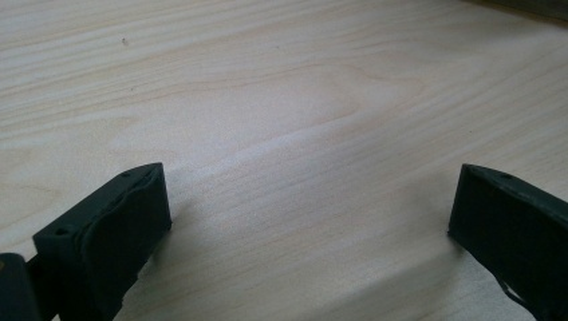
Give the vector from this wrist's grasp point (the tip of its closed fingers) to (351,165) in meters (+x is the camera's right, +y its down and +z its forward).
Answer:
(0.015, -0.006, -0.008)

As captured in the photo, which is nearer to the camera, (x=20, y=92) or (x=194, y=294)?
(x=194, y=294)

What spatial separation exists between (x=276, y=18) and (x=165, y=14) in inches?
2.16

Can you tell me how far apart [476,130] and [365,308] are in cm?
7.9

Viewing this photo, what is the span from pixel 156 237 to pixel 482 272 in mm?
97

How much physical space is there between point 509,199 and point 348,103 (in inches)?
2.58

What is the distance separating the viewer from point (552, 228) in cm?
5.8

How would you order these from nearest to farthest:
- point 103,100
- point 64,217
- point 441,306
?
point 64,217
point 441,306
point 103,100

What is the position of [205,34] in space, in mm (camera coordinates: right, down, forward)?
(-37, -60, 136)

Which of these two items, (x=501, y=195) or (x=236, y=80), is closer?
(x=501, y=195)

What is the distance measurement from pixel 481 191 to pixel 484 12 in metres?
0.116

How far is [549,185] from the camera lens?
10.1 centimetres

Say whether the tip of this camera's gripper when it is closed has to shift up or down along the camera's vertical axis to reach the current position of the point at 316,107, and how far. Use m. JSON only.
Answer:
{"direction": "up", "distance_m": 0.029}

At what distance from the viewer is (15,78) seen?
125 millimetres

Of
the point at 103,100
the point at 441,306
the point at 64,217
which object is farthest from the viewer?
the point at 103,100

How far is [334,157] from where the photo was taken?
0.350 ft

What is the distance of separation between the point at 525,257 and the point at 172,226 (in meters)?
0.096

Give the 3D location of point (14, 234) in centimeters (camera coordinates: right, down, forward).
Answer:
(-8.9, 2.4, 9.5)

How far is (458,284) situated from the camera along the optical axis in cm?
8.7

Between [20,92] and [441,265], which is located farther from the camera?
[20,92]

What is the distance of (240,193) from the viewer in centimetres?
10.1

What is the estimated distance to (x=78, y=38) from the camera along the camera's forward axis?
0.135 meters

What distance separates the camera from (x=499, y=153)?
10.7cm

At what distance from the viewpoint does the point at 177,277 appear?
89 mm

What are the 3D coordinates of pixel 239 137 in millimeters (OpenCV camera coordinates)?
(-17, -9, 111)

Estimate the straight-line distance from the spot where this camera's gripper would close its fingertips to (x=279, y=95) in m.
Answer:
0.037

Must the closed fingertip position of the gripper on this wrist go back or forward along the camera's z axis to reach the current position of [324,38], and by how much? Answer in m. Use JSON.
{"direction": "forward", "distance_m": 0.020}
